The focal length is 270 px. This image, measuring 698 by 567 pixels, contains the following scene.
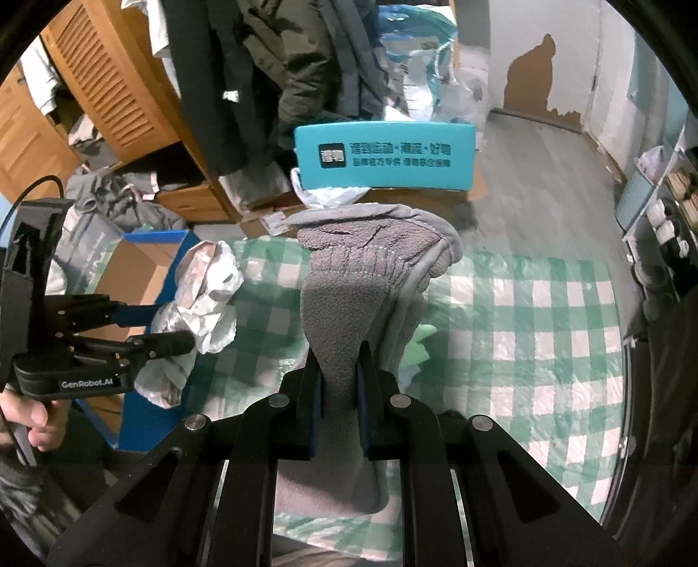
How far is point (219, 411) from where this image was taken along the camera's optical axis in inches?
11.70

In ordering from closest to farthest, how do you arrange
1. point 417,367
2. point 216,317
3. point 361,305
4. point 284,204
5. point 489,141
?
1. point 361,305
2. point 216,317
3. point 417,367
4. point 284,204
5. point 489,141

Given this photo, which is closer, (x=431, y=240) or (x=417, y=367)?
(x=431, y=240)

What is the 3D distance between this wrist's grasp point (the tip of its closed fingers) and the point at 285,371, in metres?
0.217

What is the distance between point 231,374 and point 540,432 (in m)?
0.401

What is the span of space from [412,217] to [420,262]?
23mm

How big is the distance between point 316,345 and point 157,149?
94.9cm

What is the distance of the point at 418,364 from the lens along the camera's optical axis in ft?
0.978

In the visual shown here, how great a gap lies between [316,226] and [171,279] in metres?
0.255

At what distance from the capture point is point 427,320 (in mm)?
318

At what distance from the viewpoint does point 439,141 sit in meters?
0.415

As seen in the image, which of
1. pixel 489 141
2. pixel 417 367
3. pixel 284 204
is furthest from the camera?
pixel 489 141

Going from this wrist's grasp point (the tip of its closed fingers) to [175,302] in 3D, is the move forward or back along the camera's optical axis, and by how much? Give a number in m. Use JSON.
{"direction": "forward", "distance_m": 0.048}

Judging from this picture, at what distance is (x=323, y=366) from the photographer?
10.8 centimetres

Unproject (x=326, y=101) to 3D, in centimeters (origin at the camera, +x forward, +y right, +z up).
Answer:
(43.1, -2.3, 34.5)

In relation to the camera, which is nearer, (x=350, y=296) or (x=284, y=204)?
(x=350, y=296)

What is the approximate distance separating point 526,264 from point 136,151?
1.146 meters

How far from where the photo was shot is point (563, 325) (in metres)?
0.260

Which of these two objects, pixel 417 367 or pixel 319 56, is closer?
pixel 417 367

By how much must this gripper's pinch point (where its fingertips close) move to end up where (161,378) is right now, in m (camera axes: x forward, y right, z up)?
(0.035, -0.136, -0.037)

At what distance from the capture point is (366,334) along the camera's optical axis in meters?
0.113

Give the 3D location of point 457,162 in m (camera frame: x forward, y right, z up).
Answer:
(0.432, 0.224, 0.223)

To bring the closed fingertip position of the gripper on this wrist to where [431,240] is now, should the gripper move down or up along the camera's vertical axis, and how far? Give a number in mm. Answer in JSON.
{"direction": "up", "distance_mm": 57}

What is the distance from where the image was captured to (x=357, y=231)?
0.127 metres

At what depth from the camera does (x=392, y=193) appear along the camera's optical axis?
1.717ft

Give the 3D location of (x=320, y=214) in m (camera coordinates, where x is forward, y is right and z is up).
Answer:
(0.130, -0.009, 0.033)

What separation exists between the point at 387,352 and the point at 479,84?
1.875ft
